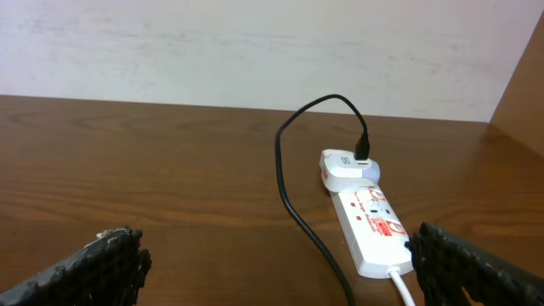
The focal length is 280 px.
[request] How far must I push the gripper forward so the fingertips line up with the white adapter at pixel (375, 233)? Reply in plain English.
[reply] Approximately 16.0 cm.
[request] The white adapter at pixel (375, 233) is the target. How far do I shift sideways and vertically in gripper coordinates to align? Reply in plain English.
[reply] It's 11.2 cm right and 13.0 cm down.
